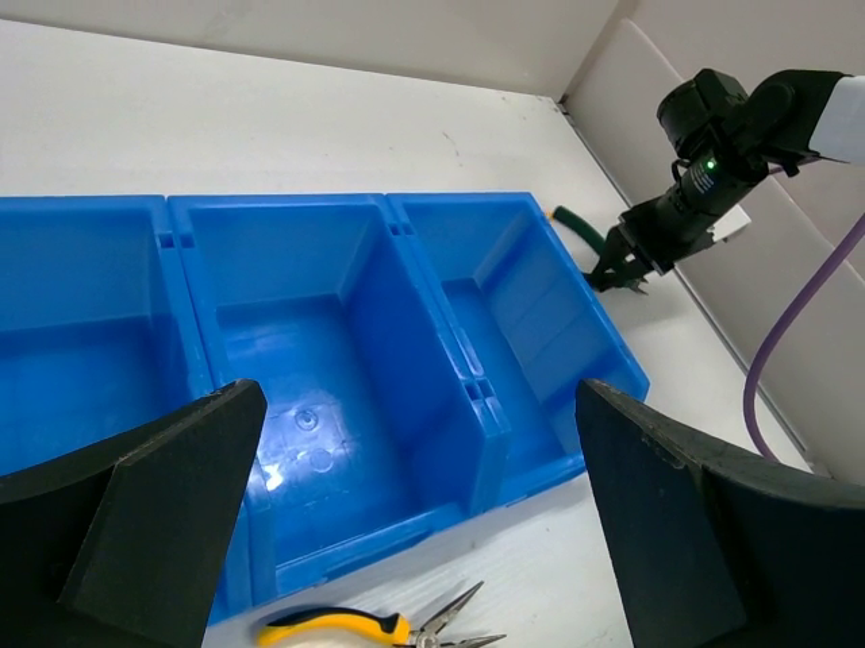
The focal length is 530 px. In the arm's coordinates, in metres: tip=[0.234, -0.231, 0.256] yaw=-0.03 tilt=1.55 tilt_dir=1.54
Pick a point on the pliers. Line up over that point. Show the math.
Pliers: at (346, 617)
Going straight down, the gripper lands at: (288, 558)
Gap right in the image ~ 0.046 m
Gap up in the image ~ -0.022 m
Image right, in the arm's axes = (cos(yaw), sin(yaw)) = (cos(-0.03), sin(-0.03)) = (1.000, -0.030)
Image up, in the arm's axes = (-sin(yaw), cos(yaw)) = (0.030, 1.000)
Move = gap right * image right + gap up * image up = 0.046 * (1.000, -0.030) + (-0.022) * (0.030, 1.000) = (0.045, -0.023) m
New position = tip + move = (0.234, -0.231) + (0.045, -0.023) = (0.279, -0.254) m
Length of the move = sqrt(0.045**2 + (-0.023)**2) = 0.051 m
Lined up before moving (within 0.02 m)? 0.051 >= 0.02, so no
